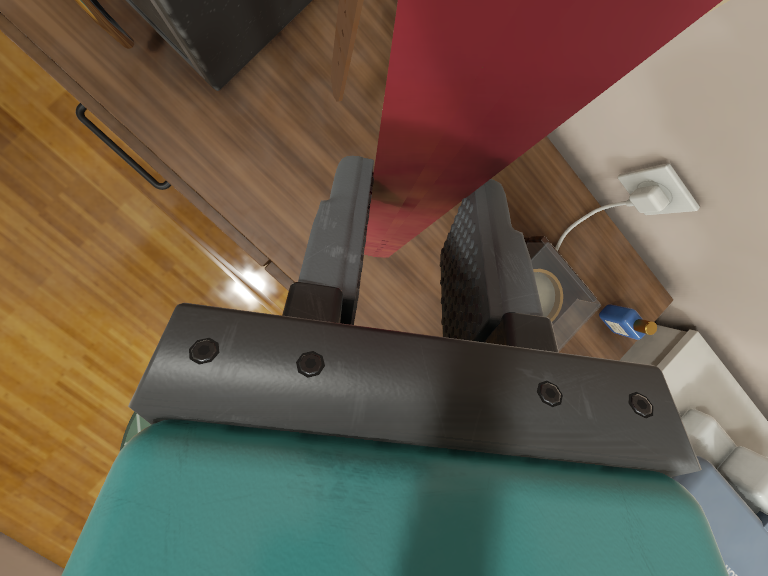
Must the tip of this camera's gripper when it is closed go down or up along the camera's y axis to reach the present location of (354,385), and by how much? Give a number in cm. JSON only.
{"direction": "down", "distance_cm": 4.3}

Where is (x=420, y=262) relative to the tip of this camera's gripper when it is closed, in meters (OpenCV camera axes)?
(0.049, -0.015, 0.467)

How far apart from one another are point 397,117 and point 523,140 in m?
0.024

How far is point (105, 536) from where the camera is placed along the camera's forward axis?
4.6cm

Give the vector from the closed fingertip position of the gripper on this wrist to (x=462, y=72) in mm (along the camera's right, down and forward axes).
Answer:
(1, -4, -77)

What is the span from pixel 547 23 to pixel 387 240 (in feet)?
0.723

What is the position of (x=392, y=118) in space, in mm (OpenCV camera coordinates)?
(2, -32, 69)

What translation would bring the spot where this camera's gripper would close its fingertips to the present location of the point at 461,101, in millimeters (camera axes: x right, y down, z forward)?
(3, -4, -69)

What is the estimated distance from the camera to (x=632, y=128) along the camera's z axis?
1.666 ft

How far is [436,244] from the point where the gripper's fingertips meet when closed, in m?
0.477

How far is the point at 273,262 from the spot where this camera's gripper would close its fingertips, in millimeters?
460

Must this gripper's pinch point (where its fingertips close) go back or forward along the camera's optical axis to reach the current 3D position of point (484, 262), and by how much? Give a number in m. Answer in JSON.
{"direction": "back", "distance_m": 0.035}

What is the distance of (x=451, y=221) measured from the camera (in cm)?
59.8

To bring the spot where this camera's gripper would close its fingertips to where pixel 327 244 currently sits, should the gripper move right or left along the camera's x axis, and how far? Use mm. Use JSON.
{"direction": "left", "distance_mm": 23}

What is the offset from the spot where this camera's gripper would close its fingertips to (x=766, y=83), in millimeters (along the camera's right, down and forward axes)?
(364, -173, 232)

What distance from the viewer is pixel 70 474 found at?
1.349m

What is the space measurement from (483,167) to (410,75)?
39mm

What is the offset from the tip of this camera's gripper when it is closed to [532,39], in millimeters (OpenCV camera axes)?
(8, -3, -85)

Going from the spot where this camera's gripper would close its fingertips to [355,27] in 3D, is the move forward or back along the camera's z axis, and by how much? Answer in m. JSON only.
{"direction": "forward", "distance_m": 0.137}

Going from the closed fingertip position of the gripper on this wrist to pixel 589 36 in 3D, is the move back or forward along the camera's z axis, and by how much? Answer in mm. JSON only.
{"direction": "back", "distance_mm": 87}
